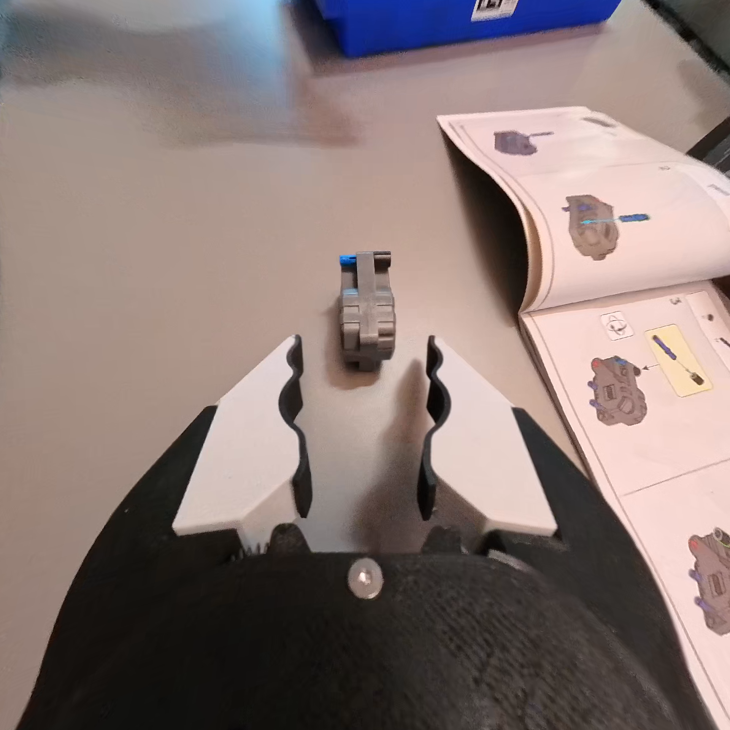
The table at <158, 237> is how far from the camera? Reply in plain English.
About 7.3 inches from the camera.
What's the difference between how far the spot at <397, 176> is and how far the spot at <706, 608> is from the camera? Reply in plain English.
Something like 3.2 inches.
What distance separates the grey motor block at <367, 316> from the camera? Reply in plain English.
5.2 inches.
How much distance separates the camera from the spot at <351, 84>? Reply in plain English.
Estimated at 9.6 inches.
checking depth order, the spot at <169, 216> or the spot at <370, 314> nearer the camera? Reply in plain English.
That's the spot at <370, 314>.
